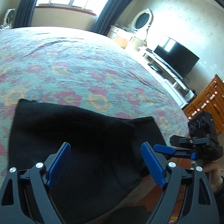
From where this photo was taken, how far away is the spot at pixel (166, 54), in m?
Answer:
1.590 m
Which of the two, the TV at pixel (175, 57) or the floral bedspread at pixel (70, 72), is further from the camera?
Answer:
The TV
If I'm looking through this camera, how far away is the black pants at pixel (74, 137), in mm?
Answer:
192 mm
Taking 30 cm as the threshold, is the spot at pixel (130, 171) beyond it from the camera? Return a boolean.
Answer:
False
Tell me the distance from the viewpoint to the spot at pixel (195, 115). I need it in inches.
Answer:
46.0 in
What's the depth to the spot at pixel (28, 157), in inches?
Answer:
5.0 in
